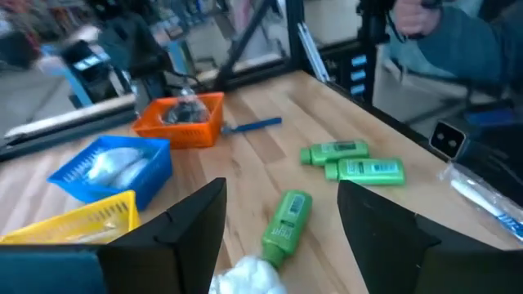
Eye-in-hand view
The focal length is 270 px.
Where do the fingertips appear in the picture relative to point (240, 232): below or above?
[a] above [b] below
a
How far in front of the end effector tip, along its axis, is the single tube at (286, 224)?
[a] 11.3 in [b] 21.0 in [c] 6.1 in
c
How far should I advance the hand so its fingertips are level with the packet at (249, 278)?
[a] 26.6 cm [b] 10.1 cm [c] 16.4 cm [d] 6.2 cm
b
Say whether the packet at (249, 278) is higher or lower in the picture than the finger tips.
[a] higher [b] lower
b
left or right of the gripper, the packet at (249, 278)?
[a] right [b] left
b
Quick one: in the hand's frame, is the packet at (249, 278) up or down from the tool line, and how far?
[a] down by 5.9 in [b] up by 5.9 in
a
